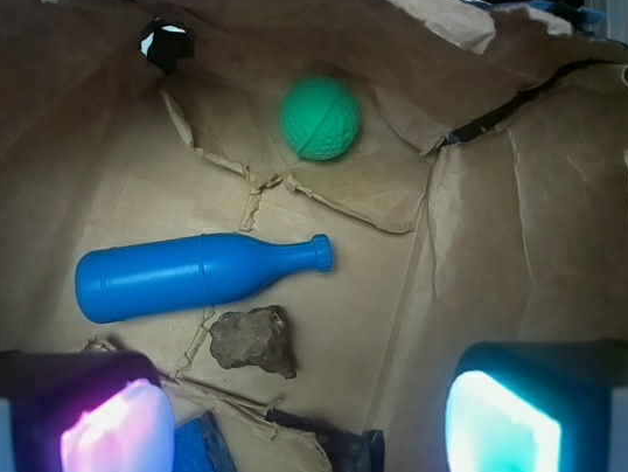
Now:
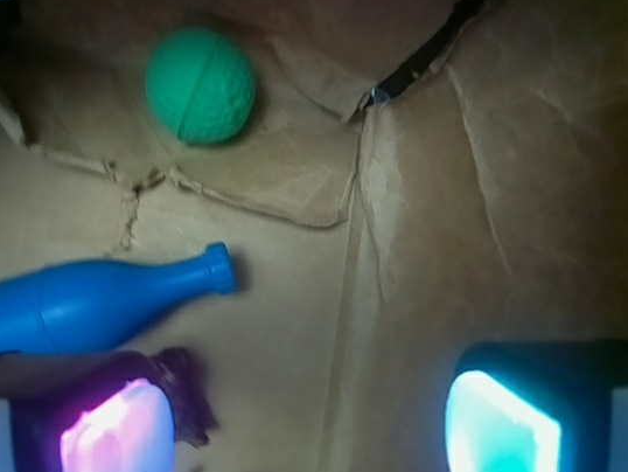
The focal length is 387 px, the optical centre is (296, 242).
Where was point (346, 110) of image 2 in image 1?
[425, 147]
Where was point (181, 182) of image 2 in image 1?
[297, 187]
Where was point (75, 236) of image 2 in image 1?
[212, 216]
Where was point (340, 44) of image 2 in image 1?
[429, 100]
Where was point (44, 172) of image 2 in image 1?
[194, 166]
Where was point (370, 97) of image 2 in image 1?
[445, 139]
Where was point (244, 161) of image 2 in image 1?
[342, 176]
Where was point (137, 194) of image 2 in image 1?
[260, 191]
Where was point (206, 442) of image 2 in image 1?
[294, 376]
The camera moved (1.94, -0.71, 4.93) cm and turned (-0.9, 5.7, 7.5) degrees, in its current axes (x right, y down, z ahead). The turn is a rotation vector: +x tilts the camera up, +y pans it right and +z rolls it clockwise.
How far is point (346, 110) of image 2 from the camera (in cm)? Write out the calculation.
In image 1: (425, 147)
Lens distortion: small
Without the rotation = (425, 147) rotated by (0.9, -5.7, -7.5) degrees = (371, 130)
Disparity in x = 371 - 346 = 25 px
Pixels from centre = 371 - 296 = 75 px
Depth = (focal length * move right - pixels from centre * move ahead) / disparity = (387 * 1.94 - 75 * 4.93) / 25 = (750.78 - 369.75) / 25 = 381.03 / 25 = 15.2 cm
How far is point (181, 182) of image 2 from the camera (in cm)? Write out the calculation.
In image 1: (297, 187)
Lens distortion: small
Without the rotation = (297, 187) rotated by (0.9, -5.7, -7.5) degrees = (251, 183)
Disparity in x = 251 - 181 = 70 px
Pixels from centre = 251 - 296 = -45 px
Depth = (focal length * move right - pixels from centre * move ahead) / disparity = (387 * 1.94 - (-45) * 4.93) / 70 = (750.78 - (-221.85)) / 70 = 972.63 / 70 = 13.9 cm
